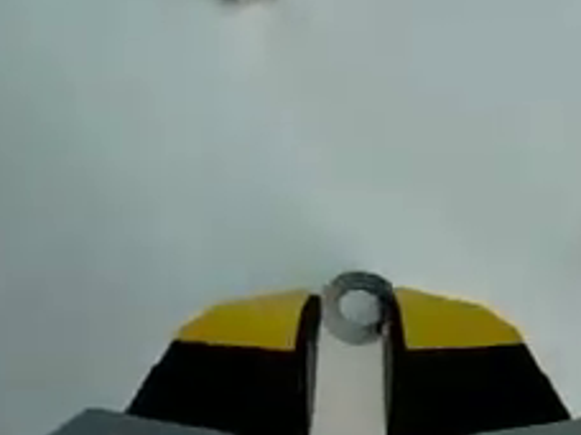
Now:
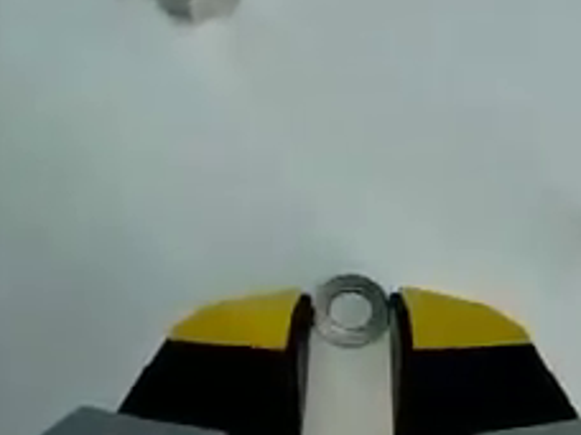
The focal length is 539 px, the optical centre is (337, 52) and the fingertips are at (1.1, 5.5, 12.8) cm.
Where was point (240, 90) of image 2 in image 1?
[280, 82]
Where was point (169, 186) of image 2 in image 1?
[197, 176]
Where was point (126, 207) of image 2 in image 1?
[149, 193]
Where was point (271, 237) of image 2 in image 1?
[290, 238]
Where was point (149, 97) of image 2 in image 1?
[185, 80]
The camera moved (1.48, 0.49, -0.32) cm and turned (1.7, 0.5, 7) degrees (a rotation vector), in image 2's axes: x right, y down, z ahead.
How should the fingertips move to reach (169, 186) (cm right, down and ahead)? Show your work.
Match in image 1: (197, 176)
Lens distortion: too large to triangulate
Depth by eye ~ 15.0 cm
Right of the camera ~ -5.0 cm
Down from the camera ~ 4.0 cm
From the fingertips = (right, down, depth) - fingertips = (-5.0, 4.0, 15.0) - (1.1, 5.5, 12.8) = (-6.1, -1.5, 2.2) cm
Would the fingertips close on that exact spot? no
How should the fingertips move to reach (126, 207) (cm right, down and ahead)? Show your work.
Match in image 1: (149, 193)
Lens distortion: too large to triangulate
Depth by eye ~ 14.3 cm
Right of the camera ~ -6.1 cm
Down from the camera ~ 4.5 cm
From the fingertips = (right, down, depth) - fingertips = (-6.1, 4.5, 14.3) - (1.1, 5.5, 12.8) = (-7.2, -1.0, 1.5) cm
Would the fingertips close on that exact spot? no
